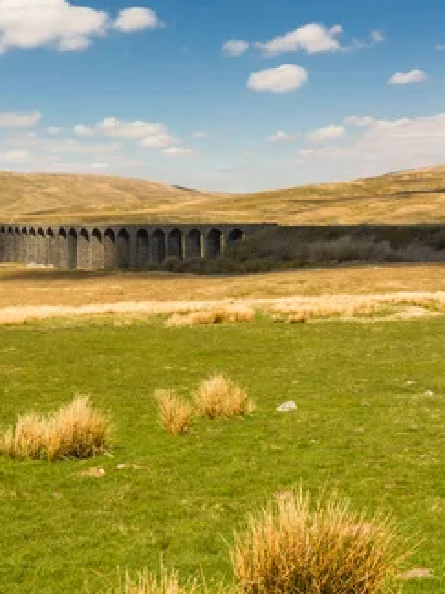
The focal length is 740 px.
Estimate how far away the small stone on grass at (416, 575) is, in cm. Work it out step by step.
Edges: (400, 575), (433, 573)
Physical size ≈ 33.5 cm
Size in the image = √((433 − 400)² + (575 − 573)²) = 33 px
Depth = focal length × physical size / size in the image = 740 × 33.5 / 33 = 751.2 cm
